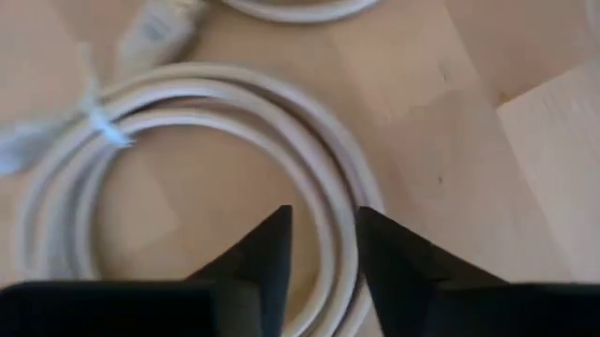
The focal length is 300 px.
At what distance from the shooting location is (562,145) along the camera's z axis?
0.403 ft

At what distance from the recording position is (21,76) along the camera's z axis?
124 mm

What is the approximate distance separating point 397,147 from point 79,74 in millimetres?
130

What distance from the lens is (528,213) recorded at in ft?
0.414

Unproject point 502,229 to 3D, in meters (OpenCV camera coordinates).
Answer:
(0.086, 0.026, 0.127)

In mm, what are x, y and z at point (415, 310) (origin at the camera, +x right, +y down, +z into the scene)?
(25, 31, 66)

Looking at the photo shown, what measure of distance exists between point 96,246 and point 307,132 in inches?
3.90

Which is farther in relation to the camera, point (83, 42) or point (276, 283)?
point (83, 42)

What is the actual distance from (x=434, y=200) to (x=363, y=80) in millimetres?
58

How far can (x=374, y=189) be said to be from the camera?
11.6cm

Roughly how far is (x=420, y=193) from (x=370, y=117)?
0.038m

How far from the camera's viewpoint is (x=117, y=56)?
0.118m

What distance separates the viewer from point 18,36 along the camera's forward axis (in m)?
0.123

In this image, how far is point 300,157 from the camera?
0.376ft

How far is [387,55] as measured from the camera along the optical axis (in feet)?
0.395
